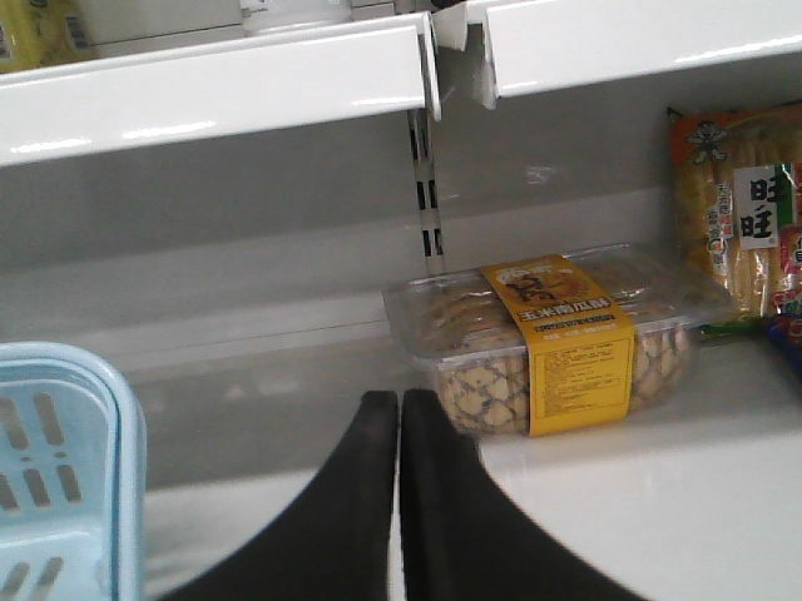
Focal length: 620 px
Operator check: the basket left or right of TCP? Left.
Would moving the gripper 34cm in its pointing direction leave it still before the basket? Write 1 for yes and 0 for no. 0
